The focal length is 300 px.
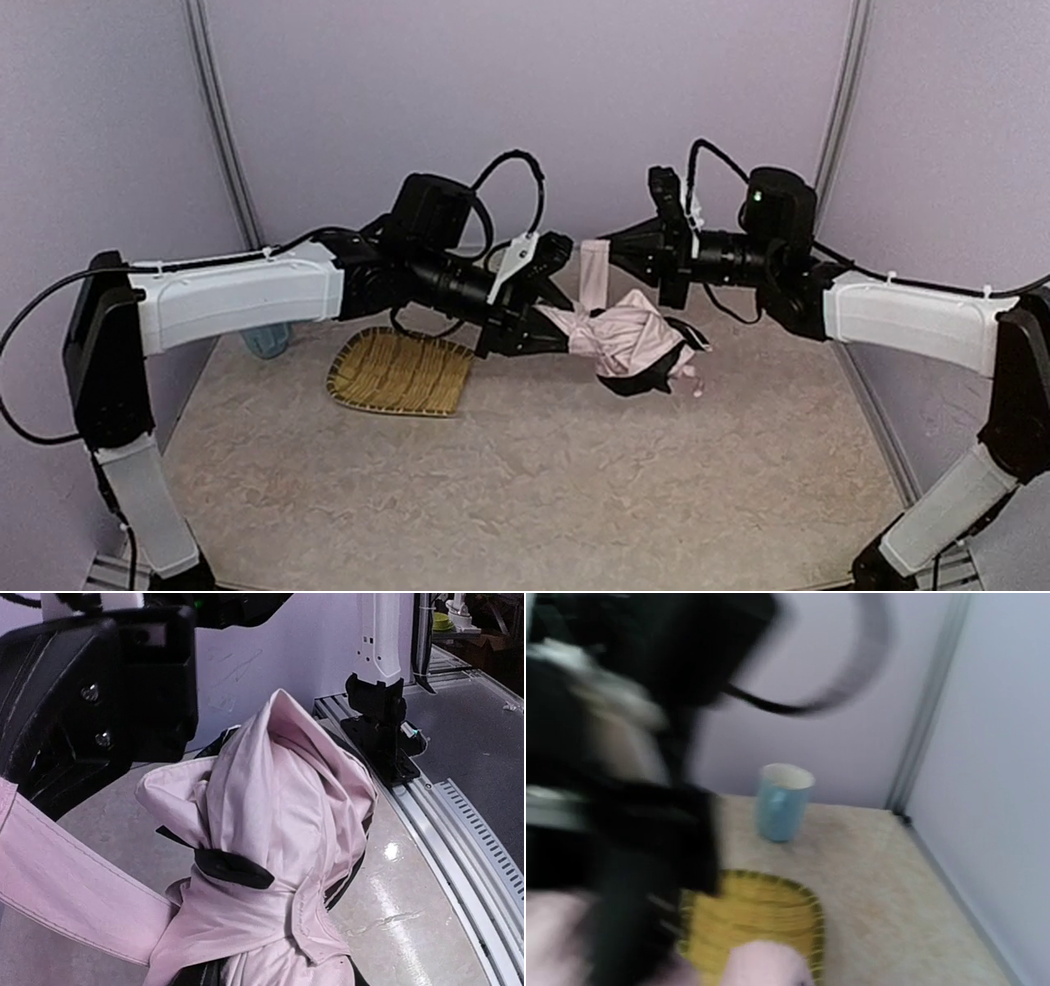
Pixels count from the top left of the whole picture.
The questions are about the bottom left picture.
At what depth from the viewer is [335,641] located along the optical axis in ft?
1.96

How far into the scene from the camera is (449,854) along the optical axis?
345mm

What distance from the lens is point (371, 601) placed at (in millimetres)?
315

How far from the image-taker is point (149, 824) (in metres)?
0.48

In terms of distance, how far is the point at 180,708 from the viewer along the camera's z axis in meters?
0.11

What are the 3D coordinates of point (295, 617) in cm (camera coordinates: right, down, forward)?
(6.7, -35.2, 54.0)

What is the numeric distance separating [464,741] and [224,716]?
516 millimetres

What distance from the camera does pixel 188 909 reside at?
0.09 metres

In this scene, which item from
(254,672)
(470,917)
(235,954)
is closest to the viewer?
(235,954)

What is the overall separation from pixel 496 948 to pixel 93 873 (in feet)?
1.32

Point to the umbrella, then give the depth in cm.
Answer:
(279, 806), 9.2 cm

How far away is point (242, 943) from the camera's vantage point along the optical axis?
0.232 ft

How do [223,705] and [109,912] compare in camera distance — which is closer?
[109,912]

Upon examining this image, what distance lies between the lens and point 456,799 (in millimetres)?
404

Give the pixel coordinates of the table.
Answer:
[414,916]

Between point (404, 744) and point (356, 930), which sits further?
point (404, 744)

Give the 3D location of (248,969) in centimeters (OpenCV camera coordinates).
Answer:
(-0.3, 4.5, 6.6)

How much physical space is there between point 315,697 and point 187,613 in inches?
24.56

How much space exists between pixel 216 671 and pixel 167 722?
1.686 feet
